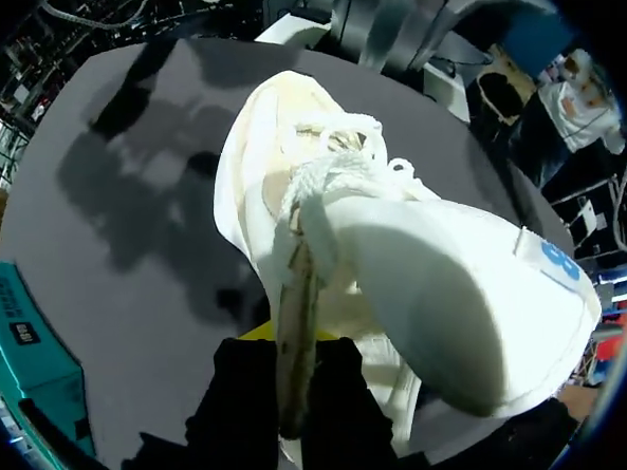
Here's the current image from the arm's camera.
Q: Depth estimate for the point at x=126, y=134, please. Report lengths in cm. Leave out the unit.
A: 21.8
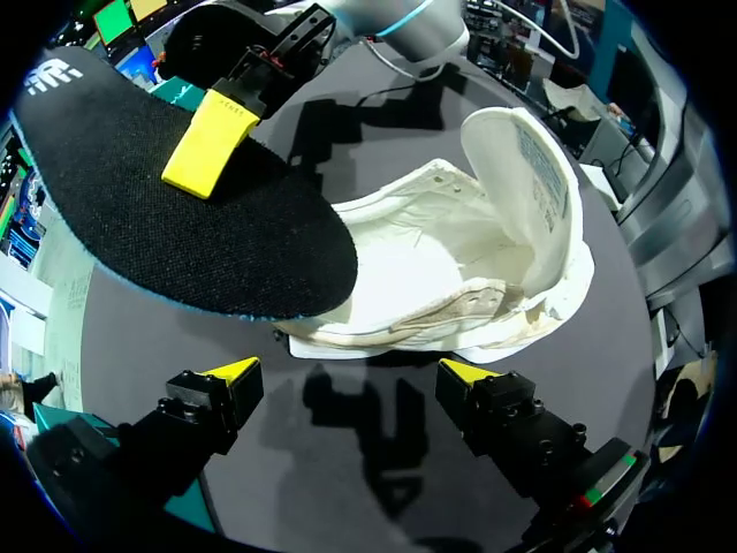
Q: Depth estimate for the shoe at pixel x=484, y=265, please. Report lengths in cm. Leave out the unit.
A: 17.9
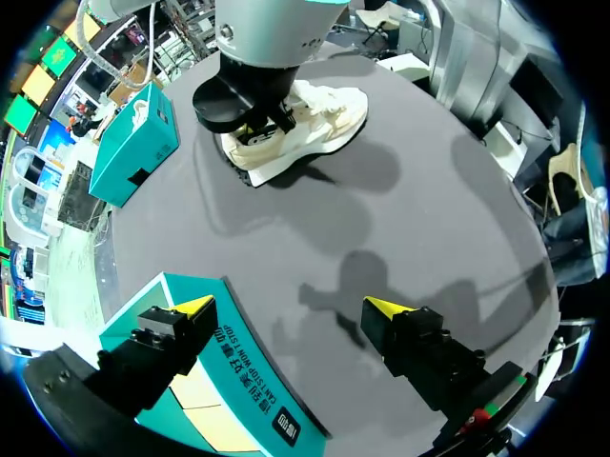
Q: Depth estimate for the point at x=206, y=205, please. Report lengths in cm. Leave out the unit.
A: 38.0
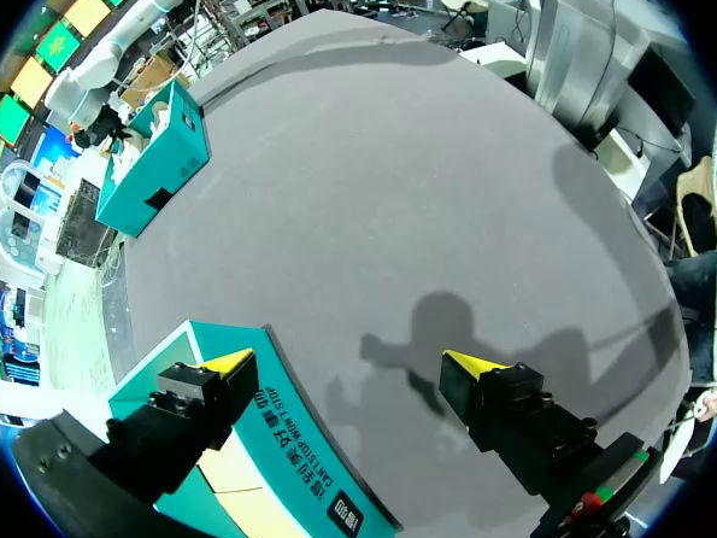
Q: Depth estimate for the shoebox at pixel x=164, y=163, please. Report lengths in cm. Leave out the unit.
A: 38.4
